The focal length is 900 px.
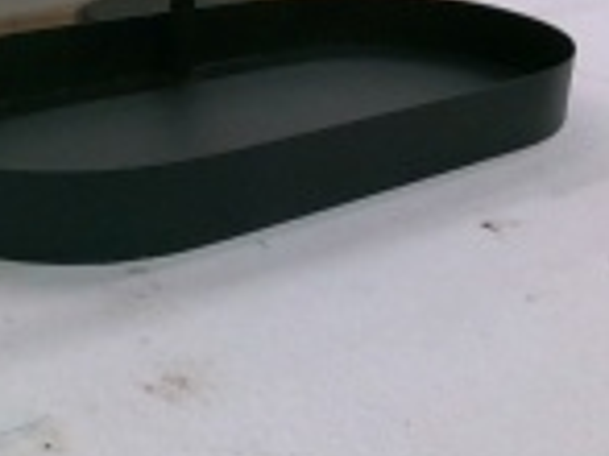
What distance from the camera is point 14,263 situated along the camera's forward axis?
266 mm

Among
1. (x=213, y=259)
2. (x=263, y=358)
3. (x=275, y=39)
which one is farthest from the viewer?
(x=275, y=39)

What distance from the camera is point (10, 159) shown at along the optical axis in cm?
33.4

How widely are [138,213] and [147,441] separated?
8.3cm

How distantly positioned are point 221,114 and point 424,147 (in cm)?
10.3

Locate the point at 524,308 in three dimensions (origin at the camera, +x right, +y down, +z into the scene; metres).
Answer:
(0.060, 0.022, 0.259)

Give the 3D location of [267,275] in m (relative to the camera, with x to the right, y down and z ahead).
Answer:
(-0.011, 0.013, 0.267)

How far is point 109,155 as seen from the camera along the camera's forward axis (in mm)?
340

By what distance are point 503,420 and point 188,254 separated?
0.352ft

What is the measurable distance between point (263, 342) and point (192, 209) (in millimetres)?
55

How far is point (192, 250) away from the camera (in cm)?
27.8

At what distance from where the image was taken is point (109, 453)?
19.8cm

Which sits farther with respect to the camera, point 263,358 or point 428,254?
point 428,254

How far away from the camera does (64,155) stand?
338mm

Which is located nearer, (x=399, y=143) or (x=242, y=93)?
(x=399, y=143)

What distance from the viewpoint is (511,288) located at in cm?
26.7

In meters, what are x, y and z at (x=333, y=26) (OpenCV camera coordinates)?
(0.015, -0.106, 0.465)

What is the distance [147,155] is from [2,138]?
0.062 m

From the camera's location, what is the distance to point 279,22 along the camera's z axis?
0.450 m

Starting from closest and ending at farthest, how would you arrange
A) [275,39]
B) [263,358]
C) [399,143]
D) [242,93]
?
[263,358]
[399,143]
[242,93]
[275,39]

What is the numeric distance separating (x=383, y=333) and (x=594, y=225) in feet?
0.333

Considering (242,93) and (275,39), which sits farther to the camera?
(275,39)

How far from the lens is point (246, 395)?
218 millimetres
